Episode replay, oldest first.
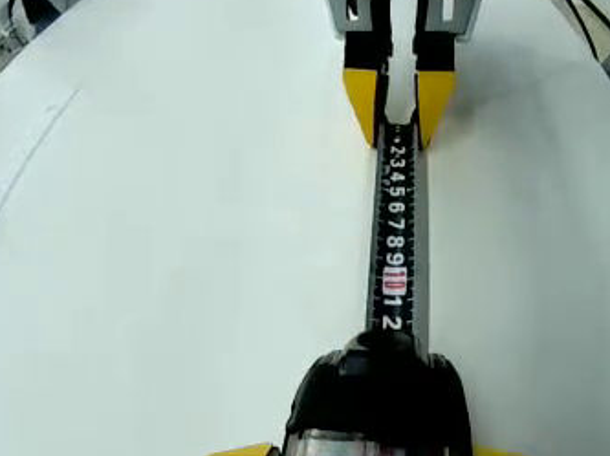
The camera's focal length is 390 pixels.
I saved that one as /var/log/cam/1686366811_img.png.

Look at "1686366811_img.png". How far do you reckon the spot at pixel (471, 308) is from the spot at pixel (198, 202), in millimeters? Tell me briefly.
It's about 168 mm.
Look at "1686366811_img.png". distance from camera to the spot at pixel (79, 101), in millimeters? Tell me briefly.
I'd estimate 392 mm.
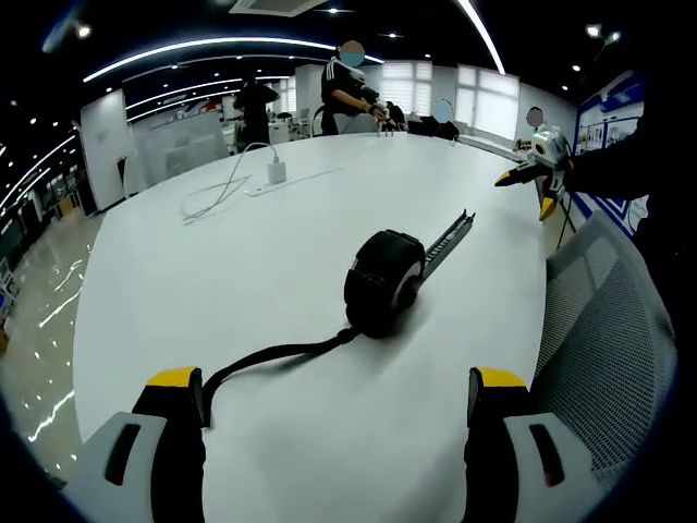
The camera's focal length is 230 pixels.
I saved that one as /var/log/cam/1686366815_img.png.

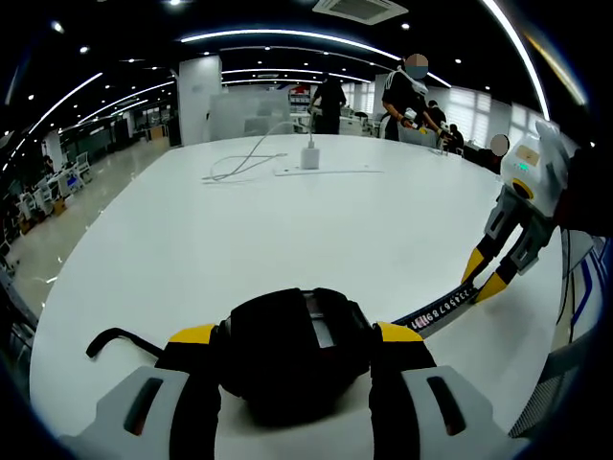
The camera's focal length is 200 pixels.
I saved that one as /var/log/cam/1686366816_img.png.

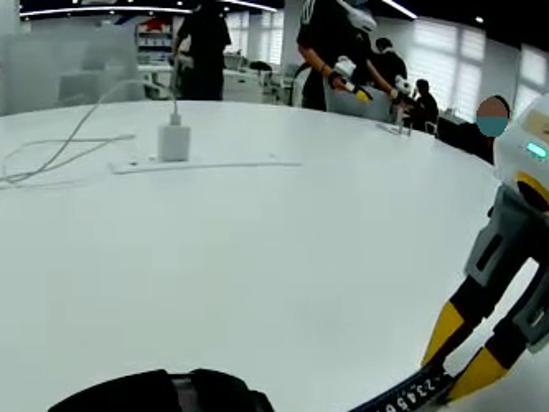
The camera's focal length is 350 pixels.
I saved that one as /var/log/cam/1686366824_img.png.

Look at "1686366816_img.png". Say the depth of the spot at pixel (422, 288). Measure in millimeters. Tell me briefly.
Roughly 191 mm.
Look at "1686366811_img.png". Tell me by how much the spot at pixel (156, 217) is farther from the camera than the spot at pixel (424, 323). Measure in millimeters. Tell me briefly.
The spot at pixel (156, 217) is farther by 71 mm.
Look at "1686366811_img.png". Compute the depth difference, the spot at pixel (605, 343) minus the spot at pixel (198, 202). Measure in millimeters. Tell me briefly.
Close to -102 mm.
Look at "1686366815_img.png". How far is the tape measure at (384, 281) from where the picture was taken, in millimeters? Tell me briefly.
Approximately 170 mm.
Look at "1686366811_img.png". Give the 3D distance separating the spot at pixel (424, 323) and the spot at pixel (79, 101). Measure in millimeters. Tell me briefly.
I get 446 mm.
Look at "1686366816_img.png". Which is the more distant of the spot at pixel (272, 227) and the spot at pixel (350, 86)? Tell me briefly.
the spot at pixel (350, 86)
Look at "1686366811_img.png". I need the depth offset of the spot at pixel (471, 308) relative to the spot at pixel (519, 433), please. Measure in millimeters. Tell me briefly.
The spot at pixel (471, 308) is farther by 34 mm.
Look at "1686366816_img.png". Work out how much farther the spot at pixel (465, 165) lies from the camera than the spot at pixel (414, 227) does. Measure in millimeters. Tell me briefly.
631 mm more distance.
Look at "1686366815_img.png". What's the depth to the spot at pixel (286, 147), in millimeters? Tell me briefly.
Depth: 980 mm.
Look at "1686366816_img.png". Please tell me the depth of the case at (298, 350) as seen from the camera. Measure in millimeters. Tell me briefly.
About 74 mm.
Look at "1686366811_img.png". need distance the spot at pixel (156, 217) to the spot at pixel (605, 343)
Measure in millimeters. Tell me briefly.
Somewhere around 263 mm.
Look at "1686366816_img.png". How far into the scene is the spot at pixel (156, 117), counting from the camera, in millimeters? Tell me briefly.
Around 3467 mm.
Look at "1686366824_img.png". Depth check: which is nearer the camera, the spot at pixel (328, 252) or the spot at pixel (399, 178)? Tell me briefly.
The spot at pixel (328, 252) is closer to the camera.
